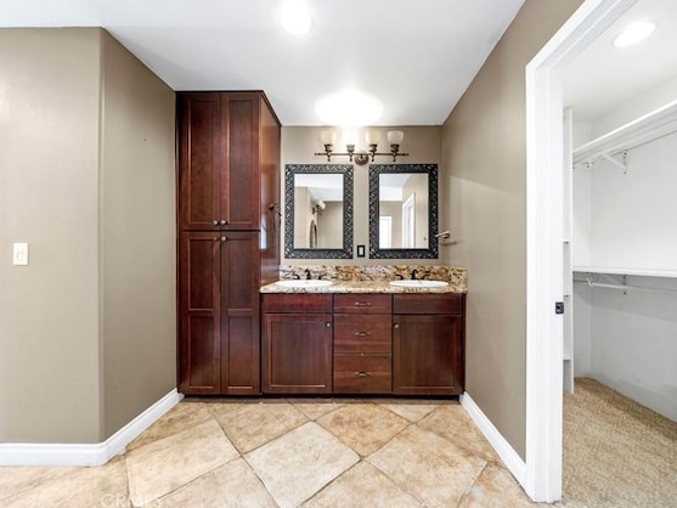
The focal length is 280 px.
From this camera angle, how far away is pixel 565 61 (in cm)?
115

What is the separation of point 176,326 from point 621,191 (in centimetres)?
370

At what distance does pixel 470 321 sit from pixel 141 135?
8.49 feet

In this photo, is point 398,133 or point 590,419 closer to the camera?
point 590,419

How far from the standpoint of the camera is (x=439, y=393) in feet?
6.93

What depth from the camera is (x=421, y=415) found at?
1975mm

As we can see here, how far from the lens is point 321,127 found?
9.09 ft

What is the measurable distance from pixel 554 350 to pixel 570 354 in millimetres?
1329

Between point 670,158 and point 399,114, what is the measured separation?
1.97 metres

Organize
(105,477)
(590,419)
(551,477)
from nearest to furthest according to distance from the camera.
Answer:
(551,477)
(105,477)
(590,419)

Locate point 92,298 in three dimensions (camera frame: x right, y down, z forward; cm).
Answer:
(-134, 24, 163)

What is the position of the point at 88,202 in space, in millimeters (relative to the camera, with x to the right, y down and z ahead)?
(-1368, -286, 1630)

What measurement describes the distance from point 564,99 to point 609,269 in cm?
136

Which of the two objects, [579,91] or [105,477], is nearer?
[105,477]

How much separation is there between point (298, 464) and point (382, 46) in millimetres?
2433

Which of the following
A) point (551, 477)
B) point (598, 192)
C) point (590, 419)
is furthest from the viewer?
point (598, 192)

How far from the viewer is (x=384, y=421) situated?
191 centimetres

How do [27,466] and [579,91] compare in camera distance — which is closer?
[27,466]

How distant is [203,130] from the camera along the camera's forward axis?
88.2 inches

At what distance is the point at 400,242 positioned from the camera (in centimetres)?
274

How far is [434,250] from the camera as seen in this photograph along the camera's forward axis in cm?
270

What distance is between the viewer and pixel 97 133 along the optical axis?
163cm

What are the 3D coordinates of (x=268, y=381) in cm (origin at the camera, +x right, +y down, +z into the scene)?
(-53, 97, 220)
